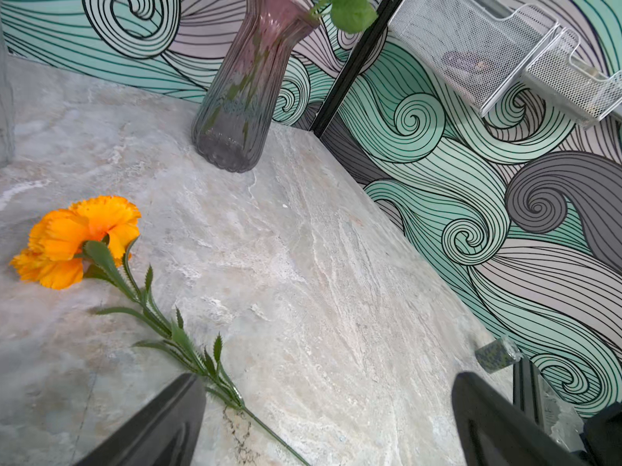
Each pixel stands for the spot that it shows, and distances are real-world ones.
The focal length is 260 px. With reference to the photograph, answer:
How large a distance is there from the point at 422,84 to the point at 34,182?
2.384ft

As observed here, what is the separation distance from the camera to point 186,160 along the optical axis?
38.8 cm

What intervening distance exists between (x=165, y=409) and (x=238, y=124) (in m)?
0.374

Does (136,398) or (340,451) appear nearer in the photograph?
(136,398)

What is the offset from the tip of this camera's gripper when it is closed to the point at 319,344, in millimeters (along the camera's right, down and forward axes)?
(4, 67, 202)

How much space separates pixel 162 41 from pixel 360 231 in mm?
456

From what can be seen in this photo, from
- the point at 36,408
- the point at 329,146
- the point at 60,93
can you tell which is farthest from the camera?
the point at 329,146

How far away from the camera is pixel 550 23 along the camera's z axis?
44.5cm

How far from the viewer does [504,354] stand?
0.416 m

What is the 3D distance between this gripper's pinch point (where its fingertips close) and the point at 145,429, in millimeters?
55

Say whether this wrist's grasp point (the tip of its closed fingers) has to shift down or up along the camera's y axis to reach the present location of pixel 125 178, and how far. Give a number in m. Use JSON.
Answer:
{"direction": "up", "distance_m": 0.110}

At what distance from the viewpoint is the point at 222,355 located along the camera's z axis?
0.235 m

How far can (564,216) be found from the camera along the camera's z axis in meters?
0.505

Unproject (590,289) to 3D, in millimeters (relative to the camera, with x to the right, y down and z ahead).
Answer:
(571, 108, 494)

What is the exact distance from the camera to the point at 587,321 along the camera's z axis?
501 millimetres

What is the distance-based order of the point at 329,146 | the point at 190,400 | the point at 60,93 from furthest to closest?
the point at 329,146 → the point at 60,93 → the point at 190,400

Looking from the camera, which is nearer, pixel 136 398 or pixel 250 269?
pixel 136 398

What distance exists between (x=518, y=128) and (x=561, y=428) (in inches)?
21.67

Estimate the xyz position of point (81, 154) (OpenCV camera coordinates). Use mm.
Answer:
(-245, -79, 299)

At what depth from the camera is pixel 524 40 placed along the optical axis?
0.453m

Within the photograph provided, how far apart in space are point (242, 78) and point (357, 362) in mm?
370

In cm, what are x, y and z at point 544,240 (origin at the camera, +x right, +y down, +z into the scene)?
(50.5, 1.4, 53.0)

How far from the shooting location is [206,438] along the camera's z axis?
189 millimetres

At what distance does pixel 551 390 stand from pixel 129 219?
78.1 centimetres

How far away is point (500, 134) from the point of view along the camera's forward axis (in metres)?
0.556

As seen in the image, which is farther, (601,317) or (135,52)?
(601,317)

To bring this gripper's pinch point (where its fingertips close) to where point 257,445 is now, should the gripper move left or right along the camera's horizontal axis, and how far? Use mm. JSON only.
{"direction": "left", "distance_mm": 47}
